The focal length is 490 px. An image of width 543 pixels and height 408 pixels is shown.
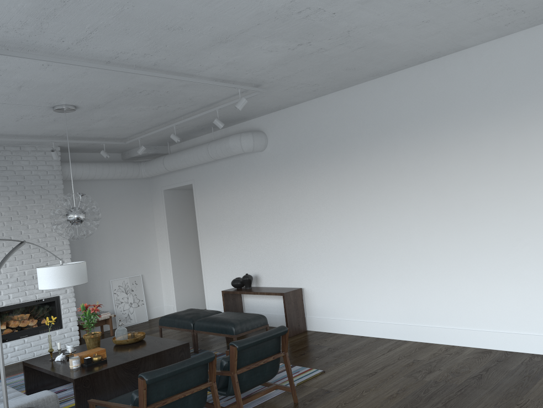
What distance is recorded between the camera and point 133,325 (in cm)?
901

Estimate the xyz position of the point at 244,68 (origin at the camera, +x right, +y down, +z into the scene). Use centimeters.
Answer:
(-27, -139, 502)

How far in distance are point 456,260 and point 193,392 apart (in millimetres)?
3297

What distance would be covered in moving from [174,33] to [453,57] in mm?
3126

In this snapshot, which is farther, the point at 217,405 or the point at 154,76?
the point at 154,76

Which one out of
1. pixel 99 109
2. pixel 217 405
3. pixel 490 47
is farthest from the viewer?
pixel 99 109

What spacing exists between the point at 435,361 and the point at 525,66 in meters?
3.11

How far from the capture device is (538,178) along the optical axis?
485 cm

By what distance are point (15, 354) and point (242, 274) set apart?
3.53 metres

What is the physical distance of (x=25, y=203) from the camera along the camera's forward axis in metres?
7.44

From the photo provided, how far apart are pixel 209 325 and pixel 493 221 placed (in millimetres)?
3583

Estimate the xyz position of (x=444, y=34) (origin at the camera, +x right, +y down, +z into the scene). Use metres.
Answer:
(1.66, -1.62, 4.70)

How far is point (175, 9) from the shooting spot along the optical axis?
137 inches

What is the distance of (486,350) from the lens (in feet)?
17.2

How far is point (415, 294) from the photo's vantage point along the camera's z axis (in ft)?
19.2

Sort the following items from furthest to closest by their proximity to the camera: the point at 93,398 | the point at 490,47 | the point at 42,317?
the point at 42,317
the point at 490,47
the point at 93,398

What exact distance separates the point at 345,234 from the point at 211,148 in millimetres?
2562

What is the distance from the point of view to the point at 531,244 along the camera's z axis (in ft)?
16.2

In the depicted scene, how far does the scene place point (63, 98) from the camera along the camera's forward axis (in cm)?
533

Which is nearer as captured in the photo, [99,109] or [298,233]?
[99,109]

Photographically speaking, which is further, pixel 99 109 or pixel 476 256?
pixel 99 109

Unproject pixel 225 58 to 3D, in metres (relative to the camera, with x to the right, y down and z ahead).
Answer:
(-0.44, -1.38, 4.64)

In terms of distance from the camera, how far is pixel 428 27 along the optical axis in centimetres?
448
